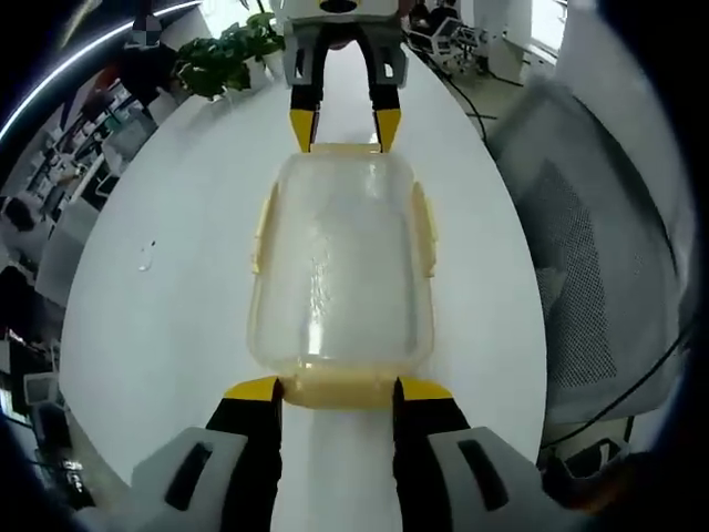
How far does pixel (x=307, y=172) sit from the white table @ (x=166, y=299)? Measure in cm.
About 28.7 centimetres
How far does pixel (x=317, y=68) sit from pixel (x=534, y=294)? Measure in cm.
About 30.7 centimetres
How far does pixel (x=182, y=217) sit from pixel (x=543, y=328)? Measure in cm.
About 56.5 centimetres
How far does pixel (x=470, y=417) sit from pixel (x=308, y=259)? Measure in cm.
About 20.6 centimetres
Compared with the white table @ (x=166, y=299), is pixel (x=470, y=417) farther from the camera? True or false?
False
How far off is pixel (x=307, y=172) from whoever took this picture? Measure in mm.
About 197 millimetres
